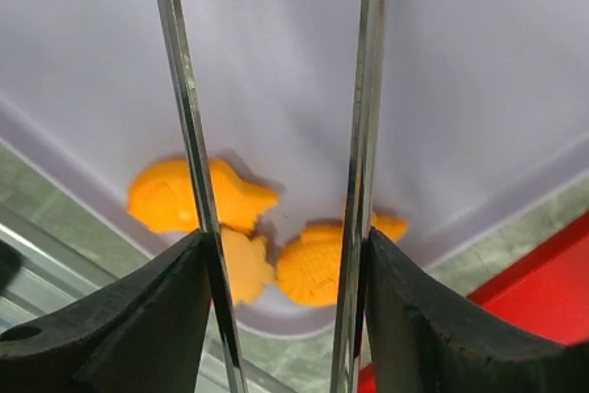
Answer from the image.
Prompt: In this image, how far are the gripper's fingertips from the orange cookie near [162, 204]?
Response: approximately 8.4 centimetres

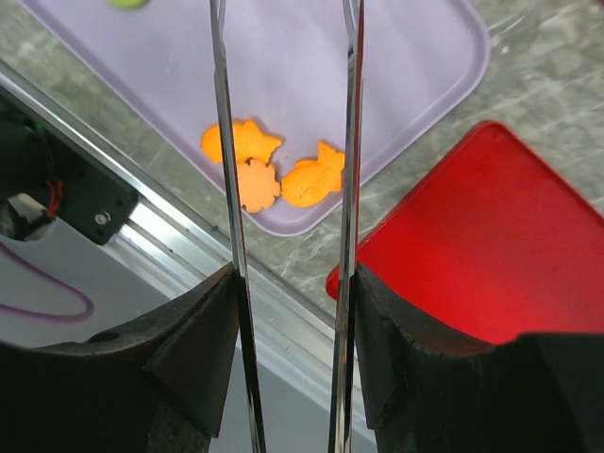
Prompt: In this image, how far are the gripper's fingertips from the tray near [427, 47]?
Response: approximately 19.9 centimetres

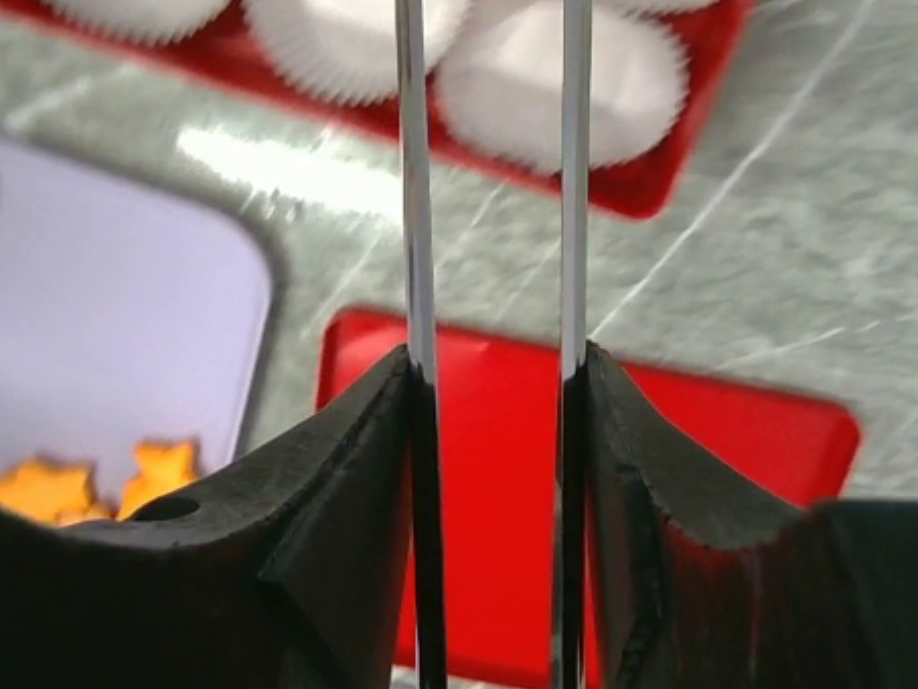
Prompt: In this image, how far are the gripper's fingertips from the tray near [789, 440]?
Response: approximately 26.4 centimetres

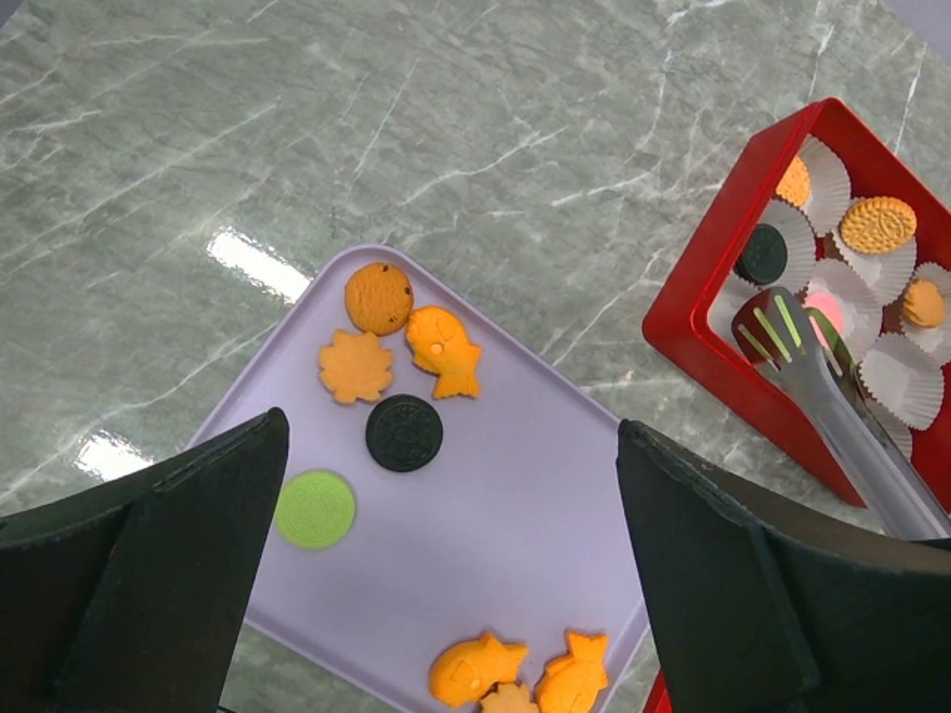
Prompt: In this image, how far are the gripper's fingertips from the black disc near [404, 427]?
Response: approximately 19.8 centimetres

